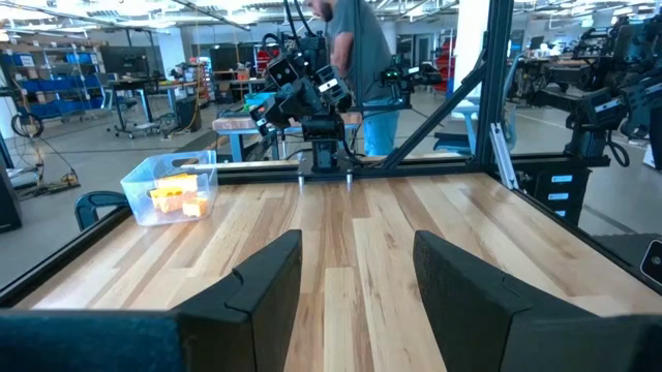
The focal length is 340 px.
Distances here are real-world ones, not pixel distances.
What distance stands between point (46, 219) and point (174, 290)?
316.4 cm

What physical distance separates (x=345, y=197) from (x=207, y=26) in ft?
14.65

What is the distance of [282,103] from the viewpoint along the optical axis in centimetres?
51.7

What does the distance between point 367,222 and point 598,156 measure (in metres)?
0.58

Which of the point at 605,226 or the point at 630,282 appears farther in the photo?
the point at 605,226

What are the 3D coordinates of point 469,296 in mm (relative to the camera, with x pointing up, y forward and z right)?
(-24, 74, 30)

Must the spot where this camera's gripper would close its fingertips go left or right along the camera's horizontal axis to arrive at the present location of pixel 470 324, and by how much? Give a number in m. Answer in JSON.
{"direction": "right", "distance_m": 0.020}

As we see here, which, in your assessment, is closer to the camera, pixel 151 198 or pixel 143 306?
pixel 143 306

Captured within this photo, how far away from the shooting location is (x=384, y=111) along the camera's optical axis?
6.153ft

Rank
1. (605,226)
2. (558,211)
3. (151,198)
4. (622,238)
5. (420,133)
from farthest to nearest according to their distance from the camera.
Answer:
(605,226)
(622,238)
(558,211)
(420,133)
(151,198)

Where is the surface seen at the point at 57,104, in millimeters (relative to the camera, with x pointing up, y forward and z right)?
(1063, 4175, -3479)

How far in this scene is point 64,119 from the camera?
473.9 cm

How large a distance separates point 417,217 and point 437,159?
0.30 m

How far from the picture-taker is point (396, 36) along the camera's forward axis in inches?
157.28

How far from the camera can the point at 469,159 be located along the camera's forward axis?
790mm

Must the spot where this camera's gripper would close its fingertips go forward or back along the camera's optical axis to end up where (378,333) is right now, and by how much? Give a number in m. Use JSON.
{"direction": "forward", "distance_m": 0.218}

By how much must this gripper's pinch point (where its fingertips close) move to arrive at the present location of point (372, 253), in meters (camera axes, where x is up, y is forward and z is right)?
(-0.071, 0.356, 0.045)

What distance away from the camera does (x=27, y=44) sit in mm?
3850

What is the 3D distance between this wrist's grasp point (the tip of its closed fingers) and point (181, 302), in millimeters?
351

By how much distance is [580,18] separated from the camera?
3.49 metres

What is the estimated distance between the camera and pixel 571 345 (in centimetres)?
4.8

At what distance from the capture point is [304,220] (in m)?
0.57

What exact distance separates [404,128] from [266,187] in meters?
3.11

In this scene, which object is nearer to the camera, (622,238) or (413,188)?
(413,188)

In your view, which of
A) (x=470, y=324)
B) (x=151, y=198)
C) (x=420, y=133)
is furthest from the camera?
(x=420, y=133)

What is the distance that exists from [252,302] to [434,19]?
4.48 m

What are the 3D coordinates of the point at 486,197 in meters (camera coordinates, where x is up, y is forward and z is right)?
(-0.016, 0.626, 0.287)
